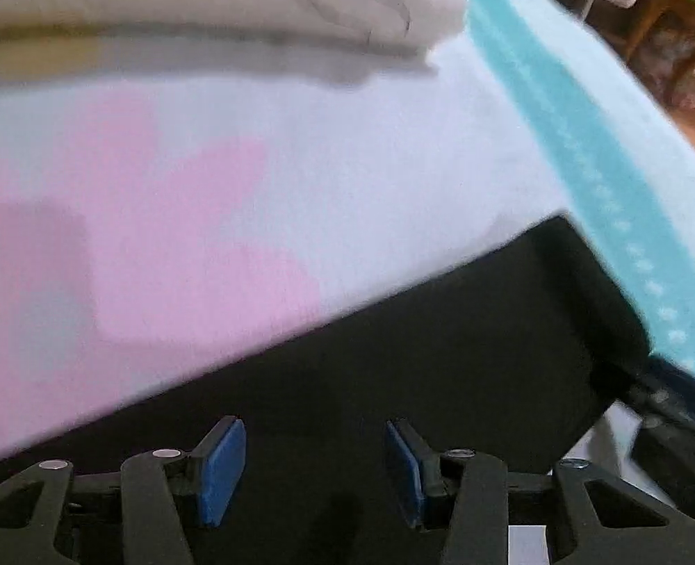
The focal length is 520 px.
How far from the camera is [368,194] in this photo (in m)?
0.266

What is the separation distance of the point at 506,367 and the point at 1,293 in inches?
8.67

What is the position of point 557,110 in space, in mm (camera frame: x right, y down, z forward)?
(176, -145, 390)

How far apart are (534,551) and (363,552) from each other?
0.061 metres

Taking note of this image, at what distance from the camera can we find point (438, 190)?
0.923ft

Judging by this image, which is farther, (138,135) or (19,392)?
(138,135)

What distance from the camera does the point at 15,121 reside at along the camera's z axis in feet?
0.821

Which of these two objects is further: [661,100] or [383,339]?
[661,100]

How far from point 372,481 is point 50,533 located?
0.413ft

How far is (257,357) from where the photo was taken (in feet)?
0.635

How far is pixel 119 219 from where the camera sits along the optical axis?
222mm

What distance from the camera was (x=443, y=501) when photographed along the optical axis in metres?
0.091

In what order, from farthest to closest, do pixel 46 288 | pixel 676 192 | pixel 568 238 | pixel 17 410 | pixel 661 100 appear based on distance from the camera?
pixel 661 100, pixel 676 192, pixel 568 238, pixel 46 288, pixel 17 410

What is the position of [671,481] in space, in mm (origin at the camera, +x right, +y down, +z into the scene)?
(123, 73, 156)

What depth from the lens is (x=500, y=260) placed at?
0.257 meters

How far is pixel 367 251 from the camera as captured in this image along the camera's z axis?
241 mm

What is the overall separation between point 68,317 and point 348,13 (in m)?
0.277

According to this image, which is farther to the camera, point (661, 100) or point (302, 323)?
point (661, 100)

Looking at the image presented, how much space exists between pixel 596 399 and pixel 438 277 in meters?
0.095

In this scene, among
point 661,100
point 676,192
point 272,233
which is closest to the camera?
point 272,233

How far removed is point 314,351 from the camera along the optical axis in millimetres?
200

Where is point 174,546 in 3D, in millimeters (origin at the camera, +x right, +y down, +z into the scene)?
(-25, 38, 64)

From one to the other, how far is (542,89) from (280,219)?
29.8 centimetres
